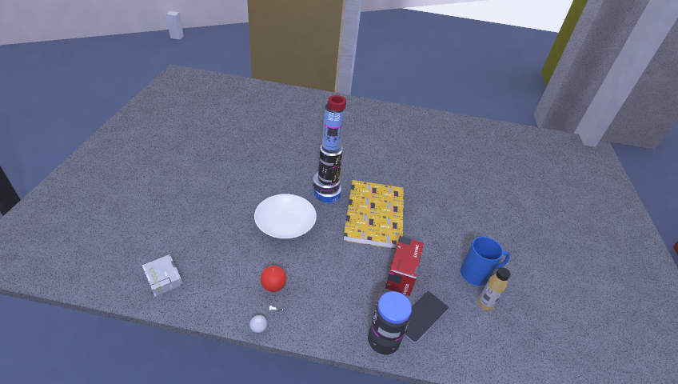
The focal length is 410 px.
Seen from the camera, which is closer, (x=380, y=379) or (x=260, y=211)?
(x=260, y=211)

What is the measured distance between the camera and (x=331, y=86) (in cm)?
283.2

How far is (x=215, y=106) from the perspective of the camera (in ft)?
5.418

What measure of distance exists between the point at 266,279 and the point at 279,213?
0.912ft

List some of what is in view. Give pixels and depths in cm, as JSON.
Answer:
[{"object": "box", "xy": [162, 275], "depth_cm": 102.2}, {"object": "ball", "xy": [258, 324], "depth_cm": 94.2}, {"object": "bowl", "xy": [285, 216], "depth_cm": 124.0}, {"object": "jar", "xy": [389, 322], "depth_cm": 86.5}]

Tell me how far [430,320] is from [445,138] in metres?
0.828

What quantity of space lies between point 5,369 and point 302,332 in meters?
1.319

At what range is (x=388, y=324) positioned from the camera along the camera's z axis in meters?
0.866

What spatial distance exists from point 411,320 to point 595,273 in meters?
0.594

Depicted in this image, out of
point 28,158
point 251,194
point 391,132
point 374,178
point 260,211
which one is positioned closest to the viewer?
point 260,211

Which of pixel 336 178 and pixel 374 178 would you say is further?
pixel 374 178

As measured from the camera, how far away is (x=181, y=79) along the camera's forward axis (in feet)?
5.833

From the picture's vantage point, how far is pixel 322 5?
2487 mm

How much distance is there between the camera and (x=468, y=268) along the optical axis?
3.636 feet

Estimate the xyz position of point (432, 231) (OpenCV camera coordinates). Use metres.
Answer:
(0.283, 0.120, 1.255)

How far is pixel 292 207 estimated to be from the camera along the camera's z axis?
126.2cm

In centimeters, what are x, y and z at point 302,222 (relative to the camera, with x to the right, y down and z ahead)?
(-10.8, 9.1, 122.7)

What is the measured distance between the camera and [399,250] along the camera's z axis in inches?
42.70
